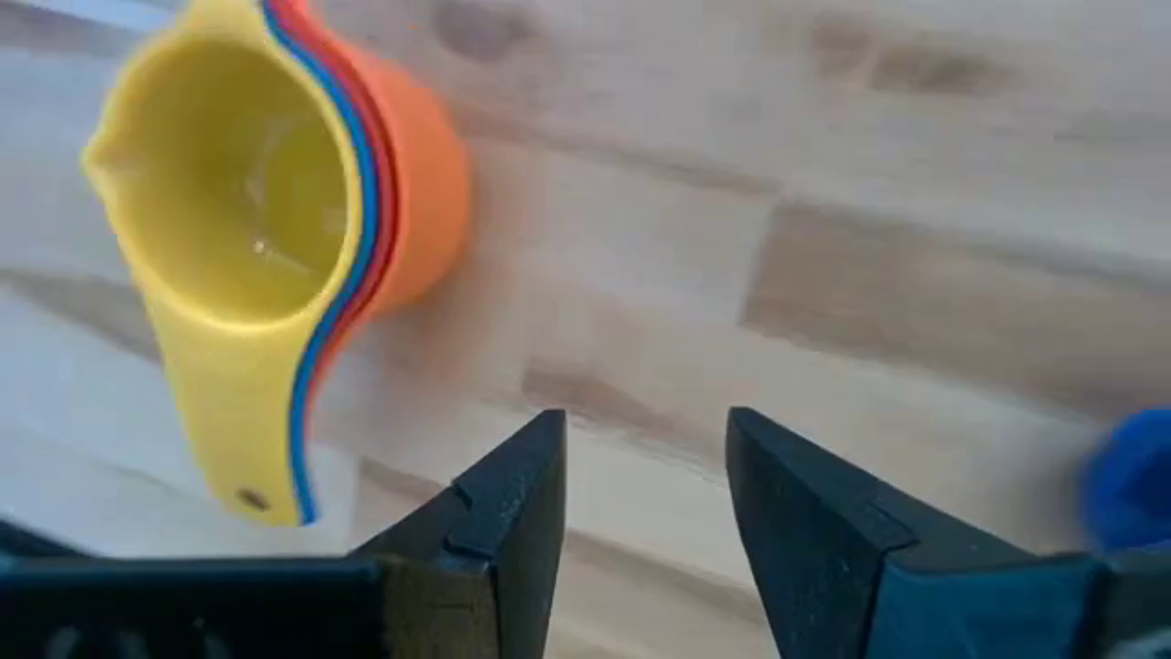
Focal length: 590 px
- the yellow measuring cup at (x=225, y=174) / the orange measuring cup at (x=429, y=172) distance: 0.060 m
